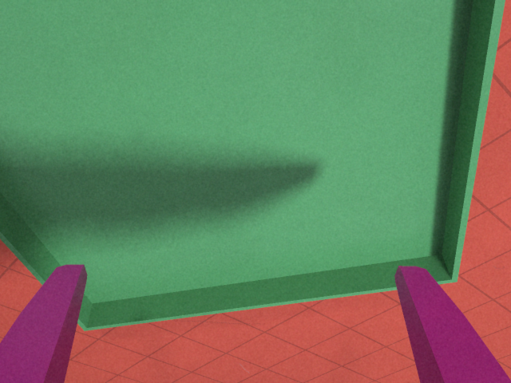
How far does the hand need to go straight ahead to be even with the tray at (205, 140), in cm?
About 4.4 cm
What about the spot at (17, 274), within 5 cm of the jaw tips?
No
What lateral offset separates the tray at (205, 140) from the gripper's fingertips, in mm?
Left by 11 mm
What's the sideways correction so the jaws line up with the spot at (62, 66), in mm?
Left by 49 mm
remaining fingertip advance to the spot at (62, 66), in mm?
About 43 mm
